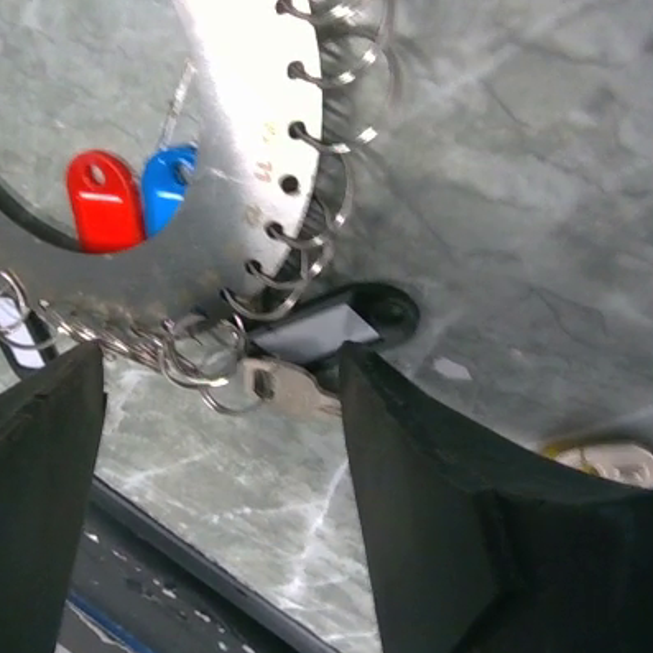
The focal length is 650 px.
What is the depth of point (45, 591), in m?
0.104
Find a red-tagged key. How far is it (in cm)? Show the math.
Location: (101, 181)
Opposite edges: (93, 150), (117, 251)
Apparent span = sqrt((117 - 93)^2 + (251 - 150)^2) = 104 px
Real span: about 2.8 cm
Distance = focal length * real span / apparent span = 650 * 2.8 / 104 = 17.5 cm
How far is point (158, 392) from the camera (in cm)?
20.0
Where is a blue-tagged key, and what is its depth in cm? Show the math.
Location: (170, 168)
Opposite edges: (141, 181), (185, 196)
Apparent span = sqrt((185 - 141)^2 + (196 - 181)^2) = 46 px
Real span: about 1.1 cm
Distance = focal length * real span / apparent span = 650 * 1.1 / 46 = 15.5 cm
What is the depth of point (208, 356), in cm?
18.2
